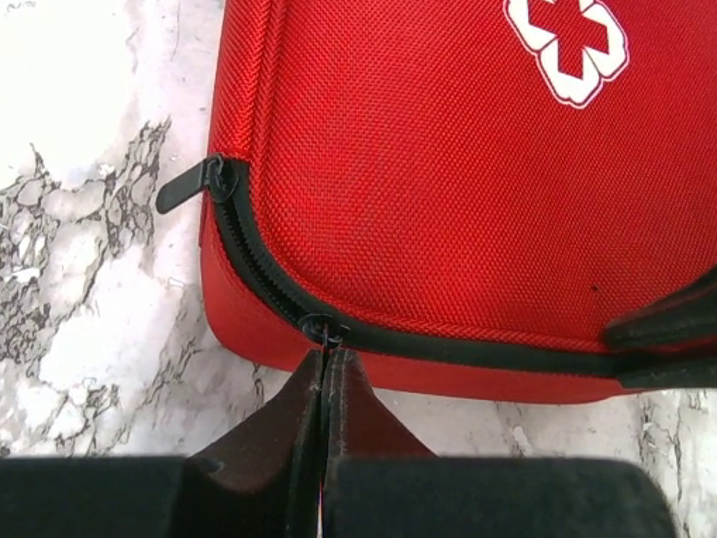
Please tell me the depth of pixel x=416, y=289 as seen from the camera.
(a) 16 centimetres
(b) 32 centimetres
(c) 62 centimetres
a
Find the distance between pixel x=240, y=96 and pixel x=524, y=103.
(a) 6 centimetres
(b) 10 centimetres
b
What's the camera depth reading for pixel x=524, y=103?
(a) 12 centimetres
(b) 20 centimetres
b
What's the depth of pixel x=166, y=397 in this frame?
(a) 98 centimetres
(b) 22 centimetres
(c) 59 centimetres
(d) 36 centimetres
b
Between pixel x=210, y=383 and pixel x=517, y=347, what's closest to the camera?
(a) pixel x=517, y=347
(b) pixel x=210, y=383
a
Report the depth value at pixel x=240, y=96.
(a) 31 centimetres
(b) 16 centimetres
b
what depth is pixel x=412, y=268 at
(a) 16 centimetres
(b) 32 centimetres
a
